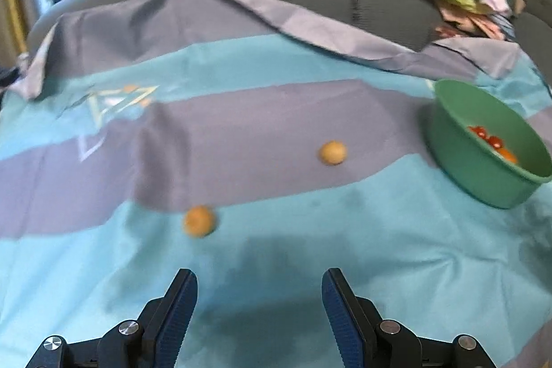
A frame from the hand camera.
Check whether the small tan round fruit at pixel (x=200, y=219) measures more than 2 in from side to side.
Options: Yes | No
No
